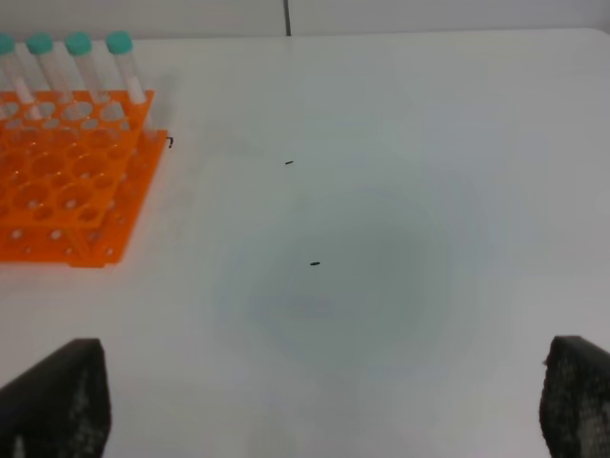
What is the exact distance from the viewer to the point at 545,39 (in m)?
0.675

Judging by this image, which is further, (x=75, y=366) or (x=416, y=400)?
(x=416, y=400)

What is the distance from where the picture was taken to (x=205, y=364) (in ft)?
1.369

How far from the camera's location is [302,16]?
0.693 m

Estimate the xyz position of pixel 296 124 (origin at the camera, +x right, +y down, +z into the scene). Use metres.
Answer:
(-0.010, -0.107, 0.592)

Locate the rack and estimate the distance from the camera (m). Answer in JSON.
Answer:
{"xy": [67, 182], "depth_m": 0.482}

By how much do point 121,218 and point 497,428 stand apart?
13.26 inches

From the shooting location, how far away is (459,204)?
1.675 ft

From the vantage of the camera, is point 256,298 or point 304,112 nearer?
point 256,298

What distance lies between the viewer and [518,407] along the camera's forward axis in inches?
15.27

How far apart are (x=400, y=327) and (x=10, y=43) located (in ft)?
1.304

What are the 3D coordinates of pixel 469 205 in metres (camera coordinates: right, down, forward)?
(0.142, -0.021, 0.509)

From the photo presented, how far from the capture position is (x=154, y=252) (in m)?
0.489

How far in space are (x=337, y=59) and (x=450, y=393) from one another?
1.353 feet

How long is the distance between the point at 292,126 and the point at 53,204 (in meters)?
0.241

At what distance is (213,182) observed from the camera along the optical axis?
21.29 inches

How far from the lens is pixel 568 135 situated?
564 mm

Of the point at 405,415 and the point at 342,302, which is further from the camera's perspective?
the point at 342,302
